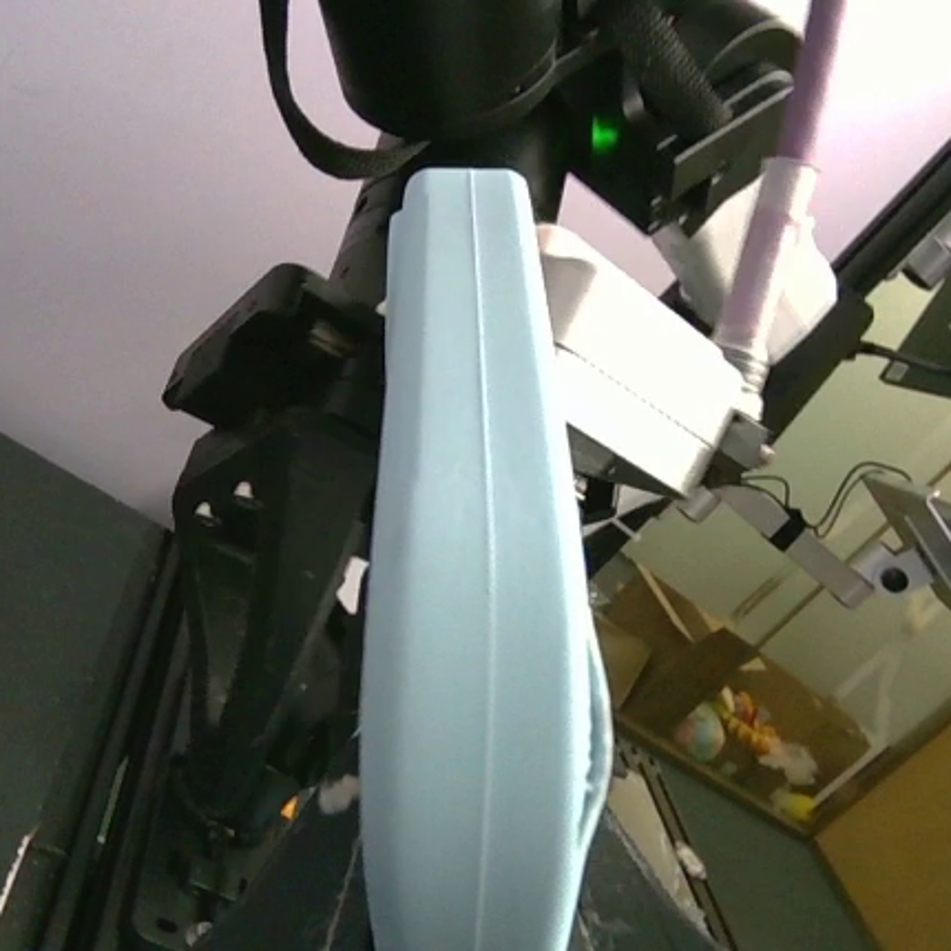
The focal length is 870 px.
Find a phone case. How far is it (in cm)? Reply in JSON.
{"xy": [472, 607], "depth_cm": 5.8}
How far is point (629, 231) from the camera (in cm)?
67.7
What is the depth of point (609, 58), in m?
0.227
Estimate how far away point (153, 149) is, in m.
0.621
